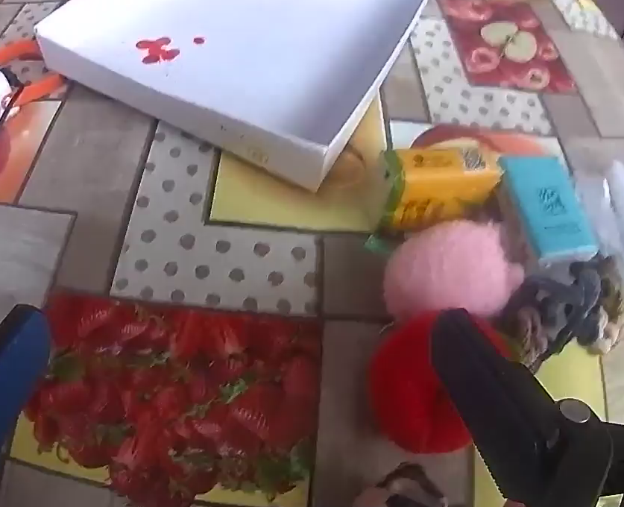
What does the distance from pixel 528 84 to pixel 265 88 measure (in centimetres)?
24.5

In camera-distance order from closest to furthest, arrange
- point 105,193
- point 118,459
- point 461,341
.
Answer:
point 461,341, point 118,459, point 105,193

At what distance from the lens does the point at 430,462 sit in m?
0.22

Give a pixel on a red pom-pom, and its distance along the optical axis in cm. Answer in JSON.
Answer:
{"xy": [410, 388], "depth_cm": 18.9}

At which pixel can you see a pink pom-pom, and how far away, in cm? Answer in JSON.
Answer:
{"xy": [451, 268], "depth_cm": 22.6}

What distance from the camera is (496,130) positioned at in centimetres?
33.8

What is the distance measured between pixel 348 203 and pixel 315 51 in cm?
15.1

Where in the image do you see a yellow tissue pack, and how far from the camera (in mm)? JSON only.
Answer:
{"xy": [440, 186], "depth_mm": 247}

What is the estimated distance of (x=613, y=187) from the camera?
0.870 ft

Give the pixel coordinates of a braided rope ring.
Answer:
(570, 306)

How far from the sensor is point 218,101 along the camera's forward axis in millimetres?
308

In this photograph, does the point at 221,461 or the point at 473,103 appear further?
the point at 473,103

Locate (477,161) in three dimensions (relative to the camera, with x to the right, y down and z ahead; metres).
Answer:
(0.096, -0.050, 0.249)

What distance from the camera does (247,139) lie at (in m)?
0.27

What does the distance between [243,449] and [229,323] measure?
6.8 centimetres

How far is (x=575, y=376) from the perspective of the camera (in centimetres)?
24.6

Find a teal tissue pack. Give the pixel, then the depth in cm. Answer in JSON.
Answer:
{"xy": [548, 209], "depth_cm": 24.3}

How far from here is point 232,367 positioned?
230 mm

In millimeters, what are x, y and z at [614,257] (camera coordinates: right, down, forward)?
(194, 10, 246)

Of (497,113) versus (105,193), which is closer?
(105,193)

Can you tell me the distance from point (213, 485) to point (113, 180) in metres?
0.20

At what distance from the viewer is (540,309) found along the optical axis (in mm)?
224

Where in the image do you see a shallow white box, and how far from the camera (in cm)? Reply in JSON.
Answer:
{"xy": [246, 30], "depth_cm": 35.8}
